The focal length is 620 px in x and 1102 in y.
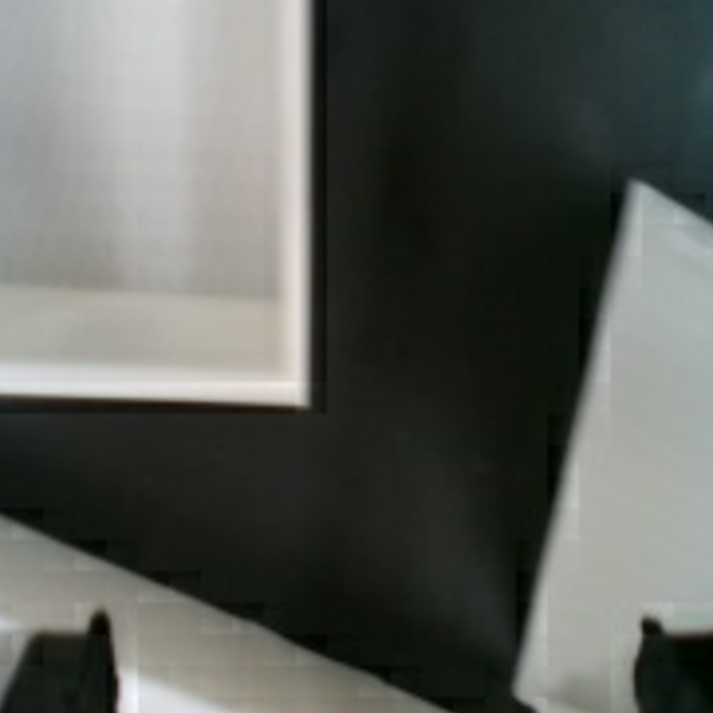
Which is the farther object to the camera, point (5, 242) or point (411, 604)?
point (411, 604)

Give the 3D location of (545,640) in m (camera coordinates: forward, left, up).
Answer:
(0.240, -0.072, -0.061)

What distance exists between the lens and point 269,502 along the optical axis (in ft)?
0.718

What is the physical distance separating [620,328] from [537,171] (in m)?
0.045

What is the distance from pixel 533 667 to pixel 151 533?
0.476ft

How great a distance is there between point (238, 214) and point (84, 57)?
0.052 meters

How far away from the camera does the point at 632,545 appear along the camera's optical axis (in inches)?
9.36

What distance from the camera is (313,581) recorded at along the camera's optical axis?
0.226 meters

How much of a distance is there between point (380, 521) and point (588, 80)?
0.109 meters

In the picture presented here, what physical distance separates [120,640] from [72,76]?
10.1 centimetres

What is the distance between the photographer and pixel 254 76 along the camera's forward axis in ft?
0.628

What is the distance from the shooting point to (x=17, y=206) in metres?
0.189

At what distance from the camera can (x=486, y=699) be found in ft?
0.796

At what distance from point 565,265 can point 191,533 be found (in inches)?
5.51

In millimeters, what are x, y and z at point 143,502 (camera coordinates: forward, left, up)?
(213, 74, -28)

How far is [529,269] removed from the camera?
215 millimetres

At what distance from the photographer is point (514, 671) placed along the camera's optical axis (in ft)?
0.792

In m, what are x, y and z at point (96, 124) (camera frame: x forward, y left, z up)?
(0.188, 0.080, 0.040)

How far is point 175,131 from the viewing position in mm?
191
